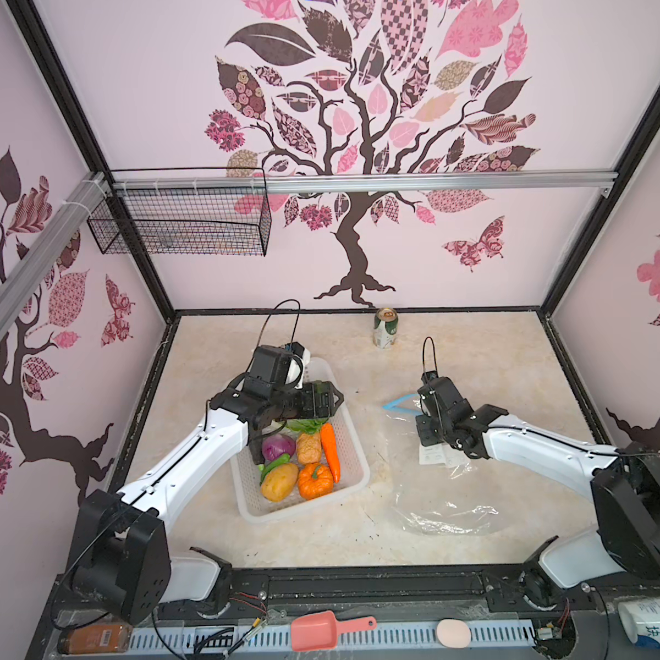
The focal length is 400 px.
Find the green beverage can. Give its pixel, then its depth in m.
(385, 327), 1.067 m
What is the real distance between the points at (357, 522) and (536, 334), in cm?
76.1
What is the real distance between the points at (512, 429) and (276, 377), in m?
0.38
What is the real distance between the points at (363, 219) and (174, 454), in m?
0.77
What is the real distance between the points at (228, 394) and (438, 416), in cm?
35.8
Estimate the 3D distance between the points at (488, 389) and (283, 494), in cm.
58.3
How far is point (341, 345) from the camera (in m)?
1.15
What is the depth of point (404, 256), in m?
1.15
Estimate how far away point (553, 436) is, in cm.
54.9
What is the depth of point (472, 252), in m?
1.15
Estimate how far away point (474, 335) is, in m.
1.18
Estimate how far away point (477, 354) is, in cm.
112.8
